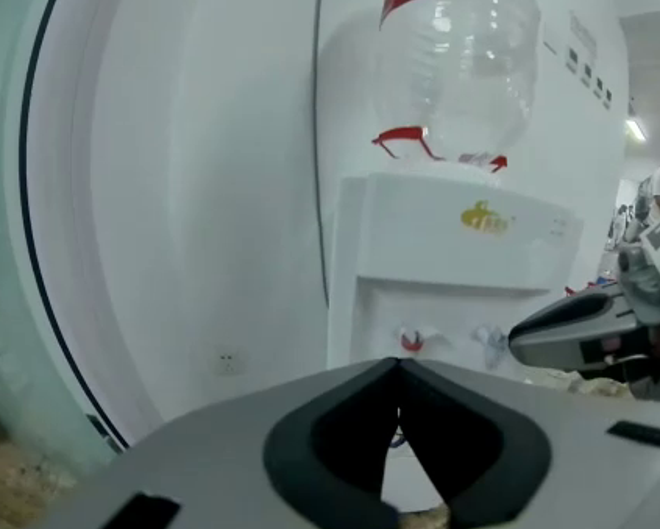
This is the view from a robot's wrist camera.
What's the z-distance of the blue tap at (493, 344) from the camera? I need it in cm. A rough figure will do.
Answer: 23
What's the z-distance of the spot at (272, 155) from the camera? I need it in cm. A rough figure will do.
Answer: 44
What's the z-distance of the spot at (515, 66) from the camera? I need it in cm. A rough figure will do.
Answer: 19
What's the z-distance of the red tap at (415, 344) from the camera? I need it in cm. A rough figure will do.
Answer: 24
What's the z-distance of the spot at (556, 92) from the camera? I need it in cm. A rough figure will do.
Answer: 44
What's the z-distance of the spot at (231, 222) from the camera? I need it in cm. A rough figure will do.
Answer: 48
